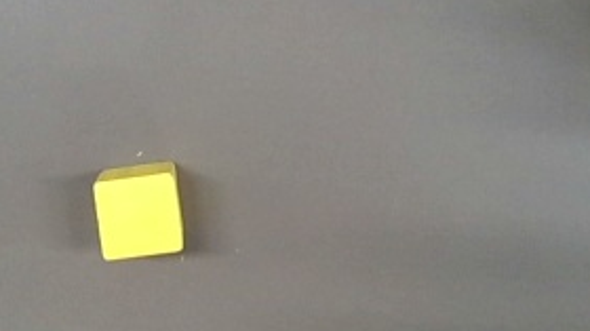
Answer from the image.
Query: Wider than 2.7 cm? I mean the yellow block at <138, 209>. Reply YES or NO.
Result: YES
